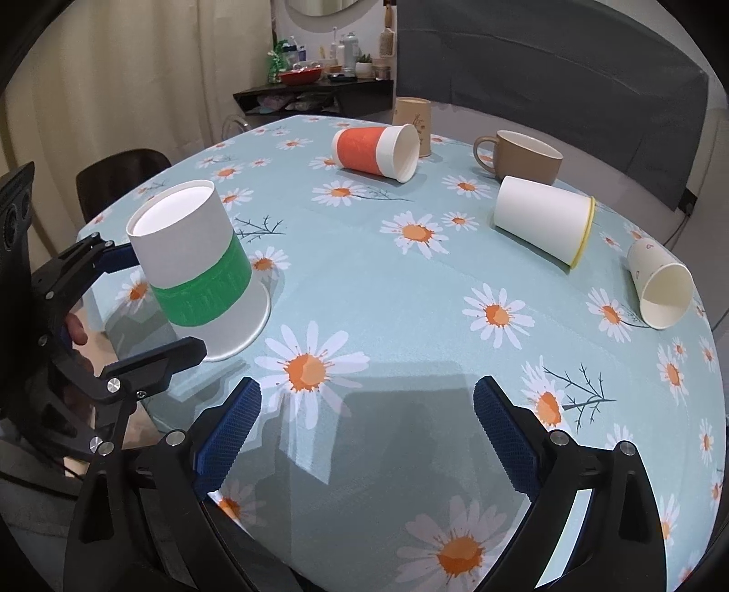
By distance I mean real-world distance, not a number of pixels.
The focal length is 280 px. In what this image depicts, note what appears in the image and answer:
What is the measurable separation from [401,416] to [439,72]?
1.101 m

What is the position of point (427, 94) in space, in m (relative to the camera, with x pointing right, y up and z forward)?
(0.241, 0.788, 0.826)

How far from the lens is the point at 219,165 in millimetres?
377

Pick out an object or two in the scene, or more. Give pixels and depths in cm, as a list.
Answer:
- green cup (196, 268): 11.7 cm

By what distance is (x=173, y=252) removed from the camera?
4.16 inches

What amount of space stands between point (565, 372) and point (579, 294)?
0.091m

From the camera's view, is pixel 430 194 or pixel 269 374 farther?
pixel 430 194

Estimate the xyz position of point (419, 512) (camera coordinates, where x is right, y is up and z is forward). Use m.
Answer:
(0.027, -0.100, 0.104)

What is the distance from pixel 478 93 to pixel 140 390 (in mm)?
1105

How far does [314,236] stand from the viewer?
23.7cm

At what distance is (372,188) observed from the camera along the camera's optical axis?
11.72 inches

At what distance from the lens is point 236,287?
0.144 metres

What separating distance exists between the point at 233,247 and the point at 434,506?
16.9 centimetres

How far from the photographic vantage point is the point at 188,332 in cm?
13.8

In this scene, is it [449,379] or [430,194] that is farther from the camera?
[430,194]

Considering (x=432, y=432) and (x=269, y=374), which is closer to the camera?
(x=432, y=432)

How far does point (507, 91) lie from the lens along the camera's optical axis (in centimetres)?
64.2

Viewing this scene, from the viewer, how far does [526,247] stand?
9.21 inches
